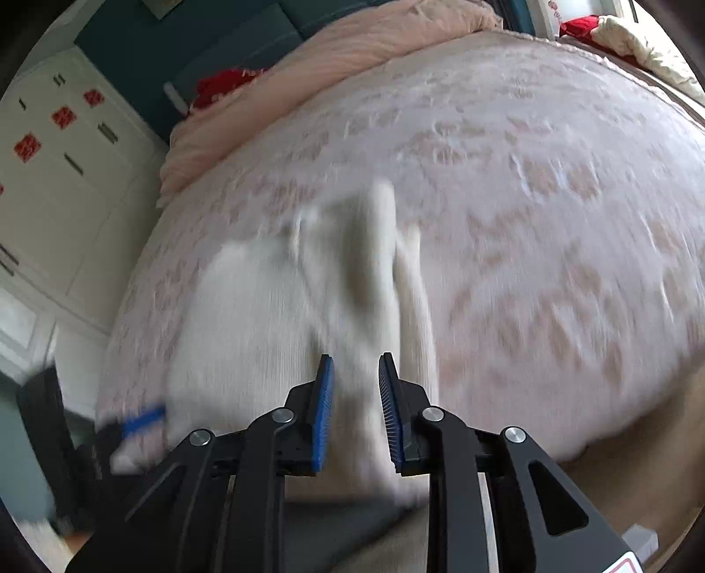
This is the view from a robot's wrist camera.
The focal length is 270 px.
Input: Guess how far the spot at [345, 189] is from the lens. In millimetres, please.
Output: 363 mm
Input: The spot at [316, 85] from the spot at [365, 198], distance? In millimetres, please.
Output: 891 mm
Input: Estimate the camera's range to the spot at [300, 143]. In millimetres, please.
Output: 549 mm
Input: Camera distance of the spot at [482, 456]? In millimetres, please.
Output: 62 mm
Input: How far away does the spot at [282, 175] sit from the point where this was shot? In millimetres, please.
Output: 495 mm
